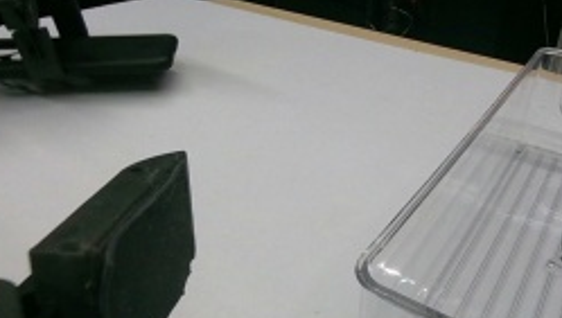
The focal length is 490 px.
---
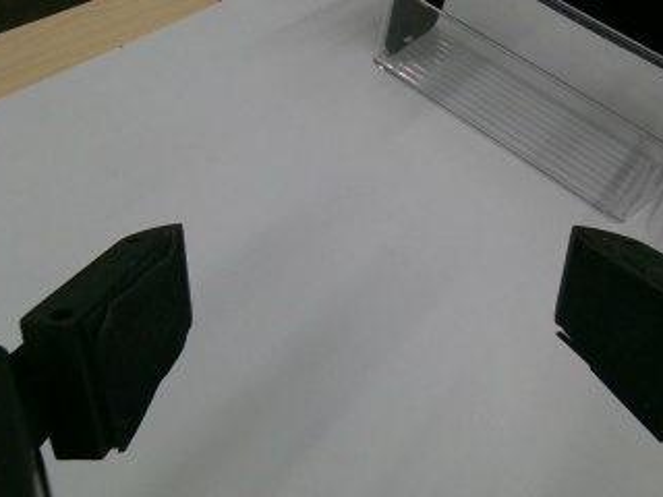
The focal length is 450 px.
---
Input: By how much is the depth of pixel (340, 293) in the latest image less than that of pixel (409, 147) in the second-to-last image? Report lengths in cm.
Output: 6.4
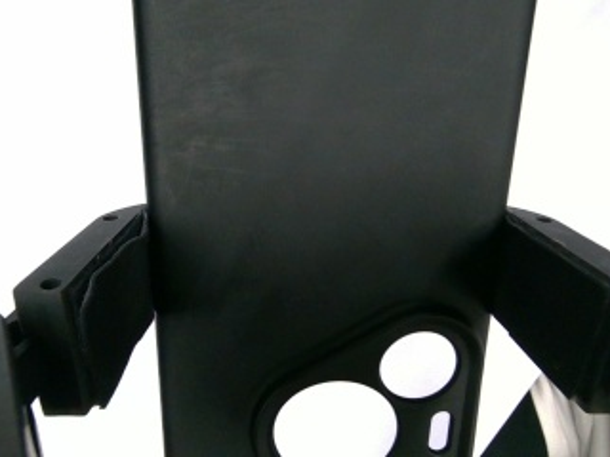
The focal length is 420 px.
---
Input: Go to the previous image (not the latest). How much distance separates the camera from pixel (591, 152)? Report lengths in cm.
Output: 37.5
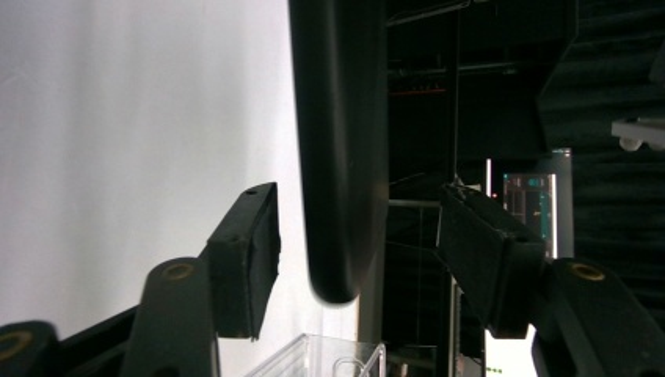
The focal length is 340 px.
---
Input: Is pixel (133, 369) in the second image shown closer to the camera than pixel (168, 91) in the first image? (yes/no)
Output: yes
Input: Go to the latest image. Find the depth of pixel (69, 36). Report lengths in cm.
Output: 12.6
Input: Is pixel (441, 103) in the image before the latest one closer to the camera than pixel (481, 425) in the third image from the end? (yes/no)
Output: yes
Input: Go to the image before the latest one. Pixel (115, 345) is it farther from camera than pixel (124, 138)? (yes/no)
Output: no
